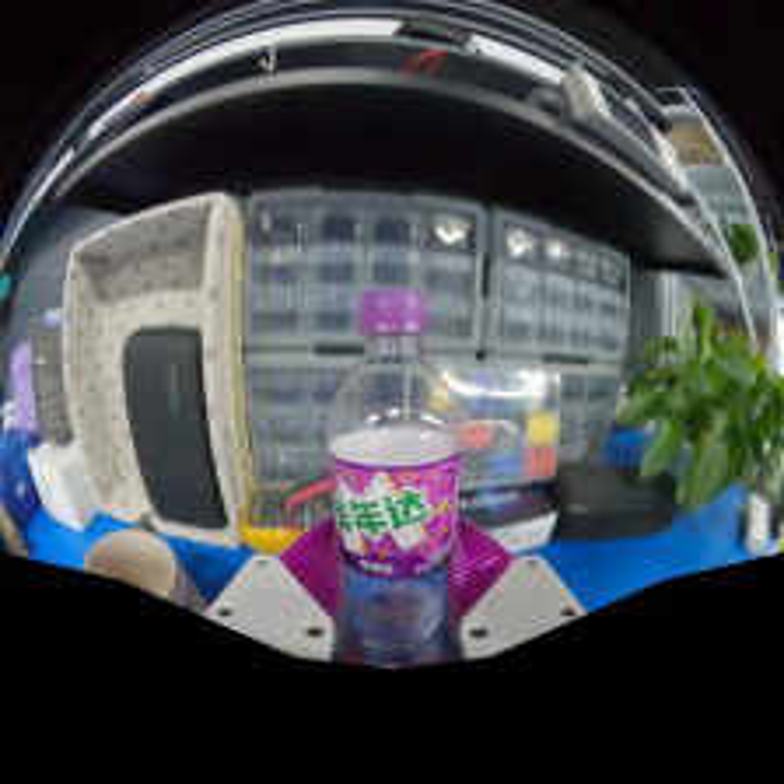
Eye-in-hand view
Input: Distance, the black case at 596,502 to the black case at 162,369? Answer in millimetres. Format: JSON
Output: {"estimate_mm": 458}
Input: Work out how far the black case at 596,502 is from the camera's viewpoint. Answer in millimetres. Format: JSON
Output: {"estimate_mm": 267}
